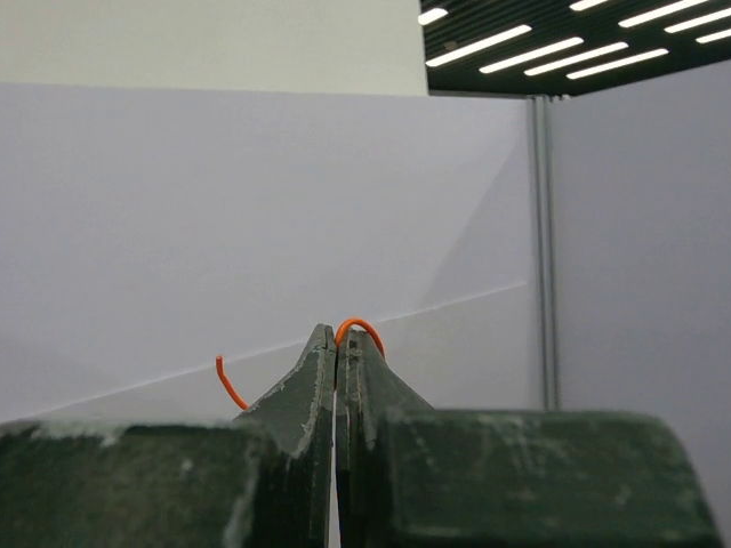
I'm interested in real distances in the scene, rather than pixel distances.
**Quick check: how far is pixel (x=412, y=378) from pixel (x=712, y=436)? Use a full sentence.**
The segment joining pixel (x=412, y=378) and pixel (x=712, y=436) has a length of 51.7 cm.

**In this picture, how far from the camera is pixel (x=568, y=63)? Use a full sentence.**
From the look of it, pixel (x=568, y=63) is 435.3 cm from the camera.

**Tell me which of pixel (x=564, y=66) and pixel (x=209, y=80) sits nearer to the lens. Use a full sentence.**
Comparing pixel (x=564, y=66) and pixel (x=209, y=80), the smaller distance from the camera belongs to pixel (x=209, y=80).

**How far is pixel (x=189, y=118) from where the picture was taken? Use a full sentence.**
Looking through the camera, pixel (x=189, y=118) is about 60.0 cm away.

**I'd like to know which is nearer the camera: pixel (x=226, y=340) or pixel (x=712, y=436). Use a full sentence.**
Of pixel (x=226, y=340) and pixel (x=712, y=436), the shallower in depth is pixel (x=226, y=340).

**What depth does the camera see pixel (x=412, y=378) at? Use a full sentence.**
The z-distance from the camera to pixel (x=412, y=378) is 85.1 cm.

